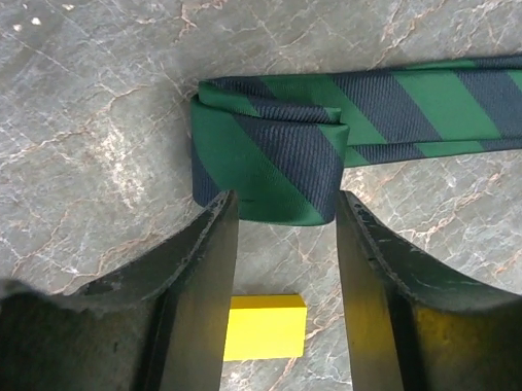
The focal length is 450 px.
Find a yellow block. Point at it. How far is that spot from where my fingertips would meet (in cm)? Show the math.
Where the fingertips would meet: pixel (286, 201), depth ≈ 14.9 cm
Yellow block: pixel (268, 316), depth ≈ 20.0 cm
Forward = object depth − fingertip depth = 20.0 − 14.9 = 5.1 cm
Right of the fingertips ≈ -0.9 cm
Down from the fingertips ≈ 5.8 cm
Distance = √(forward² + right² + down²) = √(5.1² + (-0.9)² + 5.8²) = 7.8 cm
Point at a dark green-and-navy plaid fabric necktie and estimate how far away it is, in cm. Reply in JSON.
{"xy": [283, 128], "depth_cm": 15.8}
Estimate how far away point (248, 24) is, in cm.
19.1
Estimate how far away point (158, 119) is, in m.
0.189
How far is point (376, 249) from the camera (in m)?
0.094
